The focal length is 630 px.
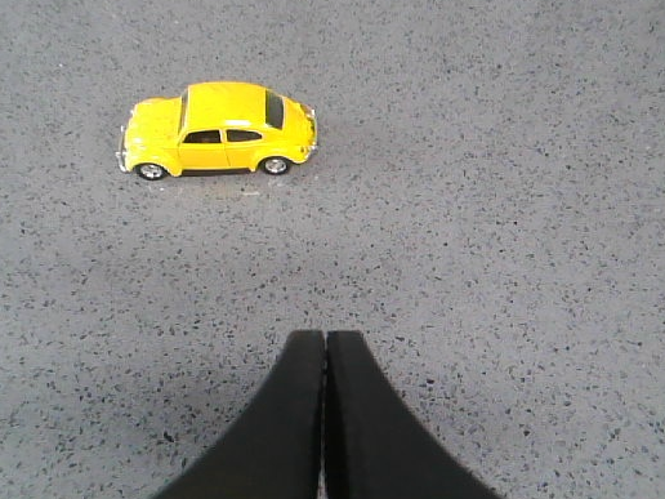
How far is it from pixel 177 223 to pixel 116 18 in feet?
0.590

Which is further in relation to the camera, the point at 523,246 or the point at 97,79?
the point at 97,79

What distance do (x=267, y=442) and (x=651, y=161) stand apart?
34.3cm

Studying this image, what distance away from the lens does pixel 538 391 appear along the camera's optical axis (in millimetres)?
288

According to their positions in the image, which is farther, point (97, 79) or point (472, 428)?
point (97, 79)

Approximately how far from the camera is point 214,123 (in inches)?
12.78

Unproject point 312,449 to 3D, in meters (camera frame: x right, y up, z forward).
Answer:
(-0.002, -0.025, 0.080)

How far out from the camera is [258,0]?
43.3cm

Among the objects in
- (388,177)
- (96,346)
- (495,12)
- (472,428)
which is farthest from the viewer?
(495,12)

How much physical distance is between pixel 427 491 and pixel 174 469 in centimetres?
22.6

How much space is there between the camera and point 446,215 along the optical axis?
1.108ft

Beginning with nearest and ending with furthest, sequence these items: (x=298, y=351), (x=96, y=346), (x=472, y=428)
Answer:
1. (x=298, y=351)
2. (x=472, y=428)
3. (x=96, y=346)

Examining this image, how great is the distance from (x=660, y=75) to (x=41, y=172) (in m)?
0.373

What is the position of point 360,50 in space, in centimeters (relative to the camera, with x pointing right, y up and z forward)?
(1.8, 12.8, 40.6)

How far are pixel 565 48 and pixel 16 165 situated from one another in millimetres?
341

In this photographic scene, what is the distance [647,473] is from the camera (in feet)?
0.887

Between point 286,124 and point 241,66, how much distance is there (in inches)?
3.45

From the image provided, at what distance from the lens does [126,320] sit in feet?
1.006

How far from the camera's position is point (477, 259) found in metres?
0.323

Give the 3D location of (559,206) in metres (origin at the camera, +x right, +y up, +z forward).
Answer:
(0.121, 0.023, 0.341)

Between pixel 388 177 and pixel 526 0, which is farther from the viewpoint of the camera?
pixel 526 0

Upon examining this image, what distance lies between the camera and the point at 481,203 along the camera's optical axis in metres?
0.342

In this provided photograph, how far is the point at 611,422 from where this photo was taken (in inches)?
11.07
